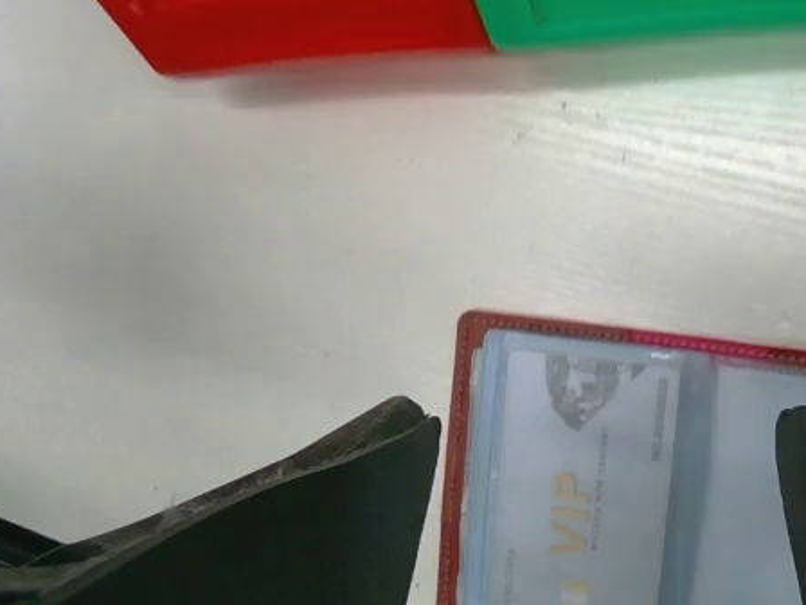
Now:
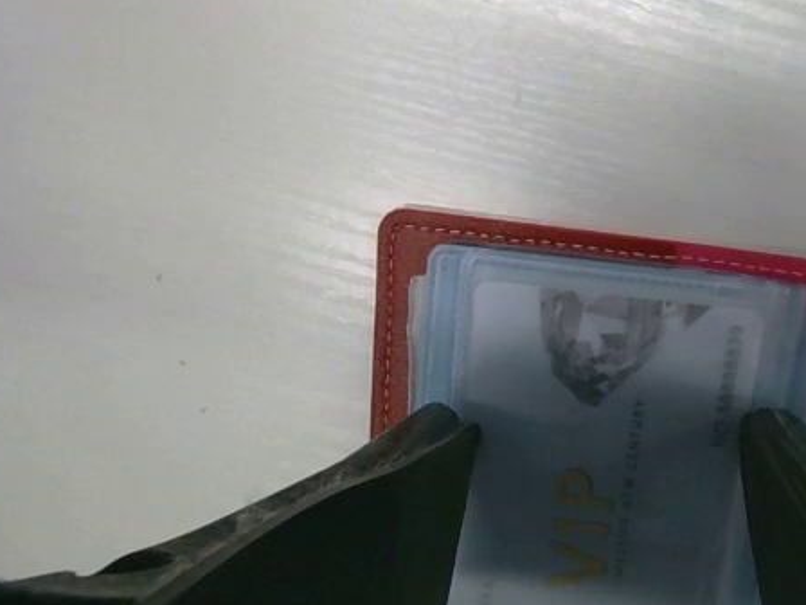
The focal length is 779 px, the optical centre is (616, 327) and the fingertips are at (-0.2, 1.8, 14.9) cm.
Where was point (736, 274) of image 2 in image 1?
[664, 347]
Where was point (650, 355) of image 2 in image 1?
[611, 397]
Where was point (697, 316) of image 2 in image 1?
[639, 371]
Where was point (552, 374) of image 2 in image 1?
[552, 409]
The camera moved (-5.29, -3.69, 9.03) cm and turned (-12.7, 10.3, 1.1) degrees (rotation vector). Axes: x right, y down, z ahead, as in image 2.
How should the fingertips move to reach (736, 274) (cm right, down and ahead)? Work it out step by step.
In image 1: (664, 347)
Lens distortion: small
Without the rotation = (664, 347) rotated by (12.7, -10.3, -1.1) degrees = (521, 172)
Disparity in x = 521 - 736 = -215 px
Pixels from centre = 521 - 616 = -95 px
Depth = (focal length × move right - pixels from centre × move ahead) / disparity = (779 × (-5.29) - (-95) × 9.03) / (-215) = (-4120.91 - (-857.85)) / (-215) = -3263.06 / (-215) = 15.2 cm
Right of the camera = (x - centre x) × depth / focal length = (736 - 616) × 15.2 / 779 = 2.3 cm
Down from the camera = (y - centre y) × depth / focal length = (274 - 327) × 15.2 / 779 = -1.0 cm
From the fingertips = (right, down, depth) - fingertips = (2.3, -1.0, 15.2) - (-0.2, 1.8, 14.9) = (2.5, -2.8, 0.3) cm
Between the fingers? no
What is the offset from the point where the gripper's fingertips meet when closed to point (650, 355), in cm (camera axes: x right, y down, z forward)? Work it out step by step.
In image 1: (611, 397)
Lens distortion: small
Without the rotation = (611, 397) rotated by (12.7, -10.3, -1.1) degrees = (468, 224)
Disparity in x = 468 - 650 = -182 px
Pixels from centre = 468 - 616 = -148 px
Depth = (focal length × move right - pixels from centre × move ahead) / disparity = (779 × (-5.29) - (-148) × 9.03) / (-182) = (-4120.91 - (-1336.44)) / (-182) = -2784.47 / (-182) = 15.3 cm
Right of the camera = (x - centre x) × depth / focal length = (650 - 616) × 15.3 / 779 = 0.7 cm
Down from the camera = (y - centre y) × depth / focal length = (355 - 327) × 15.3 / 779 = 0.5 cm
From the fingertips = (right, down, depth) - fingertips = (0.7, 0.5, 15.3) - (-0.2, 1.8, 14.9) = (0.9, -1.3, 0.4) cm
Between the fingers? maybe
